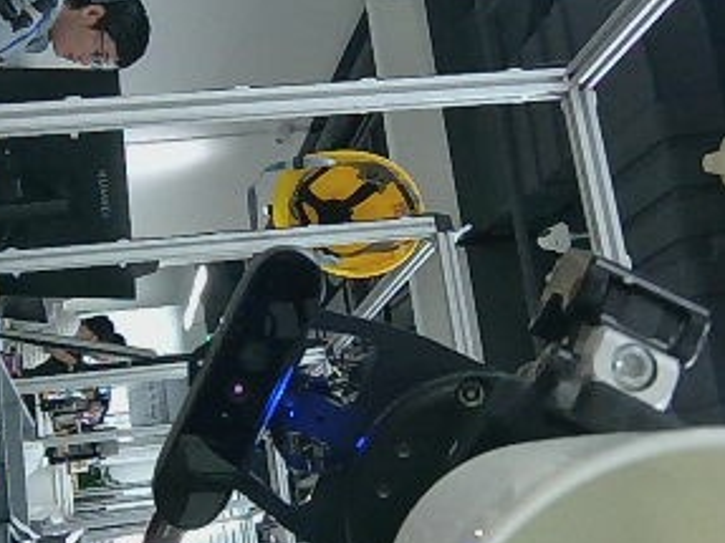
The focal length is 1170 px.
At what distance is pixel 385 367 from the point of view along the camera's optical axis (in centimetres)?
33.8

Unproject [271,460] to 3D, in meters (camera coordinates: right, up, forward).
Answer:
(-0.026, -0.055, 0.338)

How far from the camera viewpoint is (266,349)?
1.084 ft

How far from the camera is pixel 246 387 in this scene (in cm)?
33.0

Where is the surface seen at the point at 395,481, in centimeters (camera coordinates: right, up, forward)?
(0.8, -5.4, 30.3)

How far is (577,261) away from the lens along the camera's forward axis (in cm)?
28.0

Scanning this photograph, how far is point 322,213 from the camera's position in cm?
207.8

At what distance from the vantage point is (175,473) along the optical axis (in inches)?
12.95

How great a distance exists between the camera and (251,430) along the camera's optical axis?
0.328 m

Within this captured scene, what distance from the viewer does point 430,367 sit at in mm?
342

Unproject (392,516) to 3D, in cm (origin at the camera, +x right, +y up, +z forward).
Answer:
(0.8, -6.3, 30.2)

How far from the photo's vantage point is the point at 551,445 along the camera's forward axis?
0.587 feet
